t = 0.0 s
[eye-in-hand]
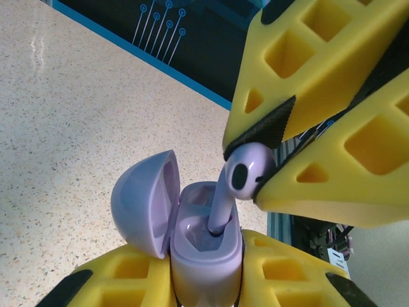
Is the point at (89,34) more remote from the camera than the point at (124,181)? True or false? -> true
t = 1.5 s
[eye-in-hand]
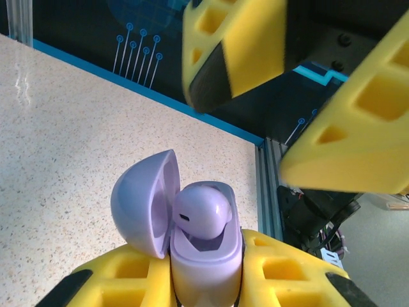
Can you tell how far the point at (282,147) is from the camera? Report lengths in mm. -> about 729 millimeters
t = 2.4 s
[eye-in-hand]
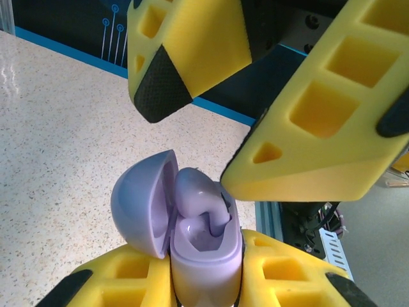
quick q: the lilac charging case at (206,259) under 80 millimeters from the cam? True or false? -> true
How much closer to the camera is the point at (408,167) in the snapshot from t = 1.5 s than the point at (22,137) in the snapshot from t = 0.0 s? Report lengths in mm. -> 262 millimeters
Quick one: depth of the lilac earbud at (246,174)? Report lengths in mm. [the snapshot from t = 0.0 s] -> about 61 millimeters
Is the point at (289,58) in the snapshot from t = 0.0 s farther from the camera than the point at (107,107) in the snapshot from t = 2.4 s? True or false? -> false
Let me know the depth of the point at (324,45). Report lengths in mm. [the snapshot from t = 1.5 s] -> about 123 millimeters
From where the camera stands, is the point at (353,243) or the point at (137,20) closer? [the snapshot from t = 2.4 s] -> the point at (137,20)
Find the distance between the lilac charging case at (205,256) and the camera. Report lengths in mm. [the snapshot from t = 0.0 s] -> about 63 millimeters
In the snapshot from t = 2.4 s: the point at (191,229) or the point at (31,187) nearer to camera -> the point at (191,229)
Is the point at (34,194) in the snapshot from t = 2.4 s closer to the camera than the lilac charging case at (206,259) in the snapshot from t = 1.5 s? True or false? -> false
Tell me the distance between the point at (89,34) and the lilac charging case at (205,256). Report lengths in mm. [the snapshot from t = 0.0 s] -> about 667 millimeters
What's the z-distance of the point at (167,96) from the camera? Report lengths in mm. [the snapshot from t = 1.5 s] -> about 715 millimeters
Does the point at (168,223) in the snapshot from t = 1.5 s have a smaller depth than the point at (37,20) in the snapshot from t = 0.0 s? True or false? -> true
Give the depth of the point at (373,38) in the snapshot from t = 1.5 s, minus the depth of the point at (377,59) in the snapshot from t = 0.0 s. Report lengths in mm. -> 30 millimeters
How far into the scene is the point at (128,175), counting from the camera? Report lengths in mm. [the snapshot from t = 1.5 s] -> about 73 millimeters
